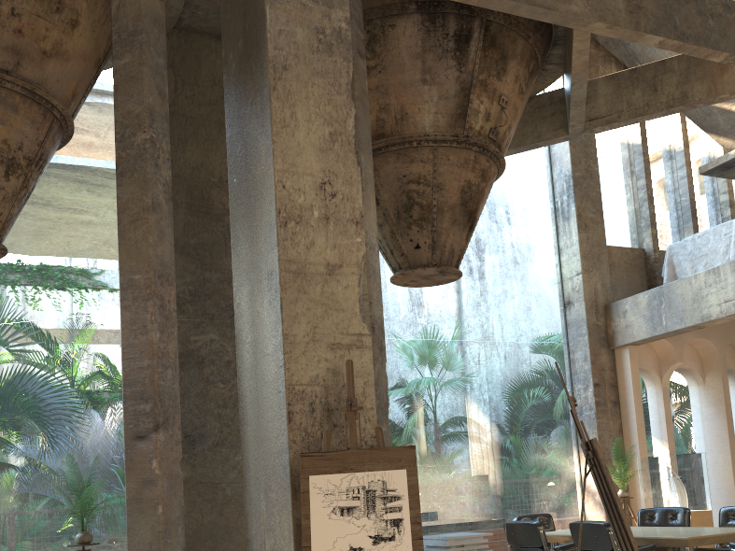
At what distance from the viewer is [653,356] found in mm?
13449

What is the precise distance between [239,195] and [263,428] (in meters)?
1.79

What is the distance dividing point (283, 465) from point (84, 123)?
45093 millimetres

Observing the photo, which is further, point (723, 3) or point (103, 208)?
point (103, 208)

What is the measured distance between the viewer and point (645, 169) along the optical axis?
14189 millimetres

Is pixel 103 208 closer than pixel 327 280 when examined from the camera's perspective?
No

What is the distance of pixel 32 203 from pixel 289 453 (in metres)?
44.6

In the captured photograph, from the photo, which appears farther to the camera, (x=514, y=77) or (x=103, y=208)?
(x=103, y=208)

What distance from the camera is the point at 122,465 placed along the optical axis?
38.2 meters

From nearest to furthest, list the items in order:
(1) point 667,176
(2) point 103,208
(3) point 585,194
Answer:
1. (3) point 585,194
2. (2) point 103,208
3. (1) point 667,176

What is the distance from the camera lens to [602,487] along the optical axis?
217 inches

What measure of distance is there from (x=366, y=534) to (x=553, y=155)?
34.9 ft

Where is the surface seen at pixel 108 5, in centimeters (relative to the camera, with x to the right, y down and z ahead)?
(-236, -243, 799)

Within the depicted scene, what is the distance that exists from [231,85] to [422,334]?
158 ft

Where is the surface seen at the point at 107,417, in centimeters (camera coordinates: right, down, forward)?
(-1269, 694, 3980)

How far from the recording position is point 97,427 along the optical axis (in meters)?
39.4

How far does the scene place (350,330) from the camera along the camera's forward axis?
5.45m

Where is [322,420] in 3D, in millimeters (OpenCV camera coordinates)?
(-288, 927, 5195)

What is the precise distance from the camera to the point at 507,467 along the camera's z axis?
53.5 meters

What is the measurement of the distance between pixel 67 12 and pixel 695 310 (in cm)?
863

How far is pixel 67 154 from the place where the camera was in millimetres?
47575

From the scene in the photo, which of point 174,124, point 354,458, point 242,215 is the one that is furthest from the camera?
point 174,124

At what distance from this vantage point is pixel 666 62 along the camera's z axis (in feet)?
34.5
